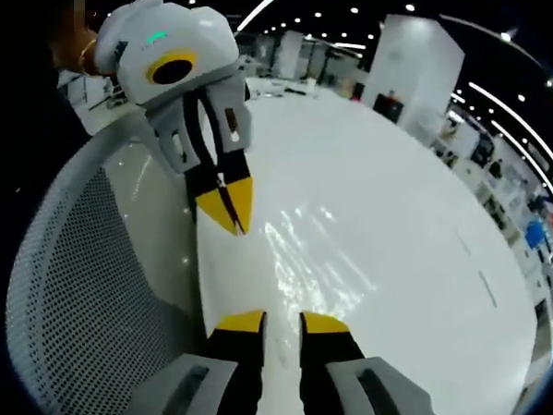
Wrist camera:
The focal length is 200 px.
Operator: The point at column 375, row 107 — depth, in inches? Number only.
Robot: 83.4
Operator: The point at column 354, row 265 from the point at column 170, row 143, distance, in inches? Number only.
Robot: 10.0
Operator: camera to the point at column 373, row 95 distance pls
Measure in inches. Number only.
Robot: 87.5
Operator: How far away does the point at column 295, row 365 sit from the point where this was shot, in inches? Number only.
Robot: 5.7
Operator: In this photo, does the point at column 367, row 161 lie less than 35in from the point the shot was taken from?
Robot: Yep
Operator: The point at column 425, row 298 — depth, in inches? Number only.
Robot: 8.4
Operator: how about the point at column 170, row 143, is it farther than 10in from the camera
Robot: Nope
